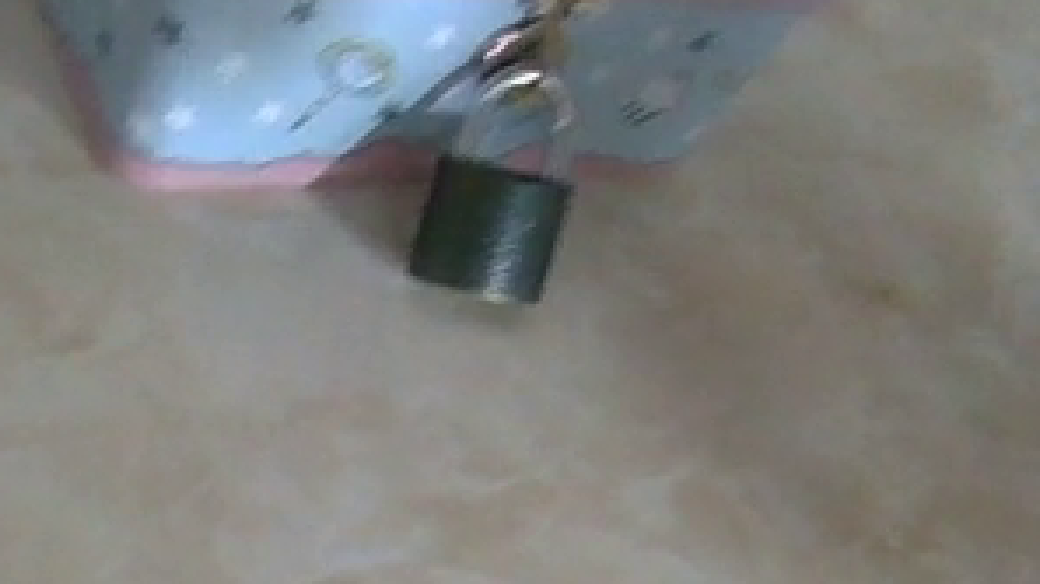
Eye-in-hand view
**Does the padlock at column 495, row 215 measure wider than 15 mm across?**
Yep

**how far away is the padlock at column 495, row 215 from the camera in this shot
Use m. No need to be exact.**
0.30 m

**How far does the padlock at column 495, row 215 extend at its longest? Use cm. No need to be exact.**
5 cm

